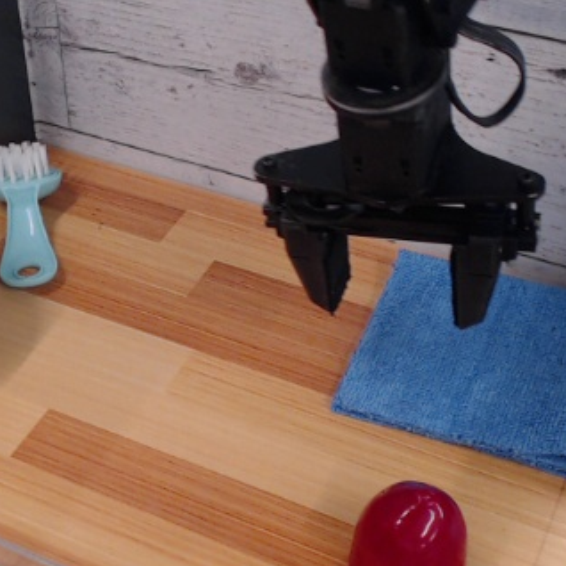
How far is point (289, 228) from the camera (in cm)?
41.1
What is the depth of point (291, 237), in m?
0.41
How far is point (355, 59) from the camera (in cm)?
34.3
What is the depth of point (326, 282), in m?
0.43
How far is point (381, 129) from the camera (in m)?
0.36
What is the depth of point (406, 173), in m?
0.37
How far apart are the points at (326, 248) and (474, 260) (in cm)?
5.9
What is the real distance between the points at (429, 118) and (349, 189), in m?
0.04
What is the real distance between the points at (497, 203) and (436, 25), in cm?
8.1
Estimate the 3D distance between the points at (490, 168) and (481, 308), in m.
0.06
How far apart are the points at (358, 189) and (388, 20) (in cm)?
7.4
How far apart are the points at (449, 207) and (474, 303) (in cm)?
3.8
